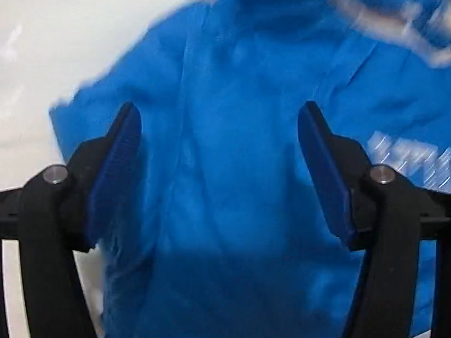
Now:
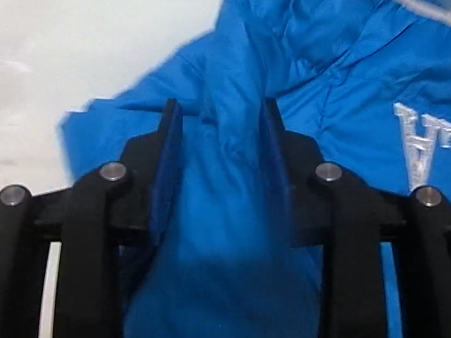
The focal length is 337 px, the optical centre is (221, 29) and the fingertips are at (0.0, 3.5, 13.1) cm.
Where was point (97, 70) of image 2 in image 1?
[82, 53]
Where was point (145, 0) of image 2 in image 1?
out of view
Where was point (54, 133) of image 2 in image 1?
[48, 115]
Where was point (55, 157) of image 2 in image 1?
[51, 139]
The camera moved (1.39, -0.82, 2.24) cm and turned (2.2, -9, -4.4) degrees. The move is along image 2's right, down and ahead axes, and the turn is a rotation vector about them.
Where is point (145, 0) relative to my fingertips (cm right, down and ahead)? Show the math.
Match in image 1: out of view, so can't triangulate
Estimated depth: about 20.1 cm
Right of the camera = (x - centre x) * depth / focal length = (145 - 221) * 20.1 / 337 = -4.5 cm
Down from the camera = (y - centre y) * depth / focal length = (0 - 29) * 20.1 / 337 = -1.7 cm
Offset = (right, down, depth) - fingertips = (-4.5, -1.7, 20.1) - (0.0, 3.5, 13.1) = (-4.5, -5.2, 7.0) cm
Between the fingers? no
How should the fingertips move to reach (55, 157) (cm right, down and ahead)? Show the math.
Match in image 1: (51, 139)
Lens distortion: noticeable, but triangulation still works here
Corrected for the turn = (51, 139) rotated by (-2.2, 9, 4.4) degrees = (104, 135)
Disparity in x = 104 - 55 = 49 px
Pixels from centre = 104 - 221 = -117 px
Depth = (focal length * move right - pixels from centre * move ahead) / disparity = (337 * 1.39 - (-117) * 2.24) / 49 = (468.43 - (-262.08)) / 49 = 730.51 / 49 = 14.9 cm
Right of the camera: about -8.6 cm
Down from the camera: about 6.6 cm
Offset = (right, down, depth) - fingertips = (-8.6, 6.6, 14.9) - (0.0, 3.5, 13.1) = (-8.6, 3.1, 1.8) cm
Between the fingers? no
